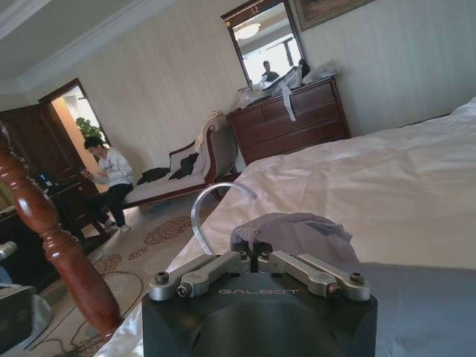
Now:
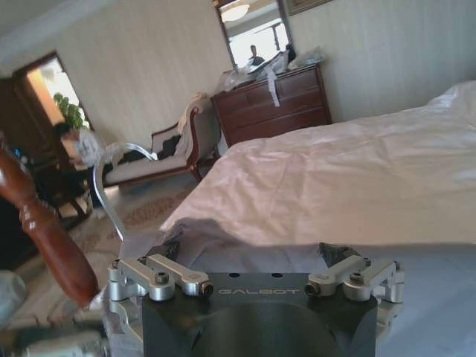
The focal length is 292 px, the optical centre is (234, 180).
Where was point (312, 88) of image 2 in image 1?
[327, 101]
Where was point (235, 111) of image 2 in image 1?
[251, 128]
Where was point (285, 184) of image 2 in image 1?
[306, 204]
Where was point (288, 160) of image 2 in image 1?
[309, 177]
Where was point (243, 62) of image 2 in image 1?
[257, 79]
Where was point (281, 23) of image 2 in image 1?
[293, 38]
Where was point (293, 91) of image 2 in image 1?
[308, 105]
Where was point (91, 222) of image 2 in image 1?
[112, 243]
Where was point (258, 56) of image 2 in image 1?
[272, 72]
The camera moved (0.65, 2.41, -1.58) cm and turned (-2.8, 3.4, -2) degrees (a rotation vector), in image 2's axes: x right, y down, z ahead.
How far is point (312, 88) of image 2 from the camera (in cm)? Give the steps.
Same point in image 1: (327, 101)
Lens distortion: small
Without the rotation = (327, 101) rotated by (2.8, -3.4, 2) degrees = (312, 90)
Shift in y = 90 - 88 = 2 px, too small to triangulate
Depth by eye ≈ 287.8 cm
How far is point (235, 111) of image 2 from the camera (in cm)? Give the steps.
Same point in image 1: (251, 128)
Lens distortion: small
Without the rotation = (251, 128) rotated by (2.8, -3.4, 2) degrees = (236, 114)
Shift in y = 114 - 111 = 3 px, too small to triangulate
Depth by eye ≈ 319.3 cm
